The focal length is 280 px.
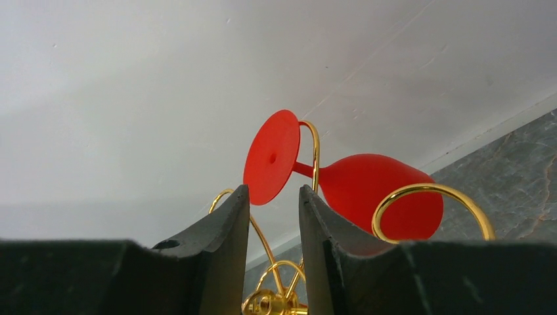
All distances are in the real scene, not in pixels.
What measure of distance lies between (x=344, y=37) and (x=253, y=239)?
53.0 cm

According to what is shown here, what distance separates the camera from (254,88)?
36.7 centimetres

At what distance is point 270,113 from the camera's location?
40.0 centimetres

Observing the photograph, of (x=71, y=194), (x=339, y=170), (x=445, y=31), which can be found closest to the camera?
(x=339, y=170)

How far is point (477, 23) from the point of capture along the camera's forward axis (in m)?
0.31

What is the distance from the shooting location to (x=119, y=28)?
302 millimetres

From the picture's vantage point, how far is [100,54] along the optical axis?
1.062ft

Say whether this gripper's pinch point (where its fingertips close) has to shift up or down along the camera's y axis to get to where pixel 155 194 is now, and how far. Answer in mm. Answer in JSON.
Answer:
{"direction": "down", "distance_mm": 53}

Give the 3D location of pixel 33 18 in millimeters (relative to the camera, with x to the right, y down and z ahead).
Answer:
(-252, -145, 292)

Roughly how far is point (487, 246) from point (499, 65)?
421mm

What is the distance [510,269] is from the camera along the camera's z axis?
32 millimetres

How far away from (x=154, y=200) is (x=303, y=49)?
414 mm

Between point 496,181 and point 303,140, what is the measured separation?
27.5cm

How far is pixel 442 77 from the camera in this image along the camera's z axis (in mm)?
360

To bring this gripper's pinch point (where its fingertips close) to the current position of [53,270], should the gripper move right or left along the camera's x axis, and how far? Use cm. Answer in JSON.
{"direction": "left", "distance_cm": 2.4}

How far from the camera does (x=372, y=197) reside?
0.23m

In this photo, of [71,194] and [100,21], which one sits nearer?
[100,21]

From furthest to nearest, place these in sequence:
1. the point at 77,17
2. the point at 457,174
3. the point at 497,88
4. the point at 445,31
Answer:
the point at 457,174, the point at 497,88, the point at 445,31, the point at 77,17

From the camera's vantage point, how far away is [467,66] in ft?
1.15

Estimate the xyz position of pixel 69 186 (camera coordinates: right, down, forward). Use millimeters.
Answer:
(-377, 50, 511)

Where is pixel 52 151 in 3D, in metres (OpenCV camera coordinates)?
(-0.352, -0.011, 0.440)

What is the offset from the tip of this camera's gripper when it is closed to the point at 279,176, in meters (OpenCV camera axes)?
(0.003, -0.005, 0.047)

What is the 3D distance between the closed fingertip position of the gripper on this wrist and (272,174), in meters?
0.06

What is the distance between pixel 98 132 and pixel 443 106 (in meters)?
0.50

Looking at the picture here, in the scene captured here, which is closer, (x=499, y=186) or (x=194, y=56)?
(x=194, y=56)

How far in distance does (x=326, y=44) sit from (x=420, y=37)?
0.352ft

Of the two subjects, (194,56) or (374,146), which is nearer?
(194,56)
